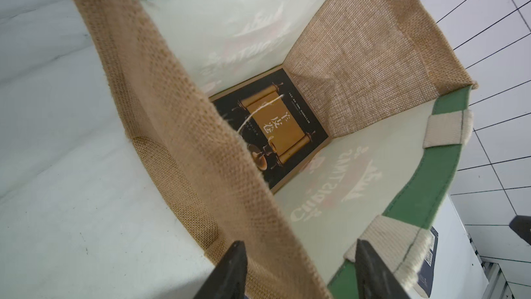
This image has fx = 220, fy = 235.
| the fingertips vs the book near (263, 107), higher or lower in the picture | lower |
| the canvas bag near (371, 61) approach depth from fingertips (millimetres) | 211 |
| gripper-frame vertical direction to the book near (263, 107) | down |
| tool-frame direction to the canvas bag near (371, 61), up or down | up |
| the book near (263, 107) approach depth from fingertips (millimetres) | 255 |
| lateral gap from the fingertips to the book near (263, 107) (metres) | left 0.052 |
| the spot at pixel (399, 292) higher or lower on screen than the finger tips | lower |
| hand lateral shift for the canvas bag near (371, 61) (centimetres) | right 9.1 |
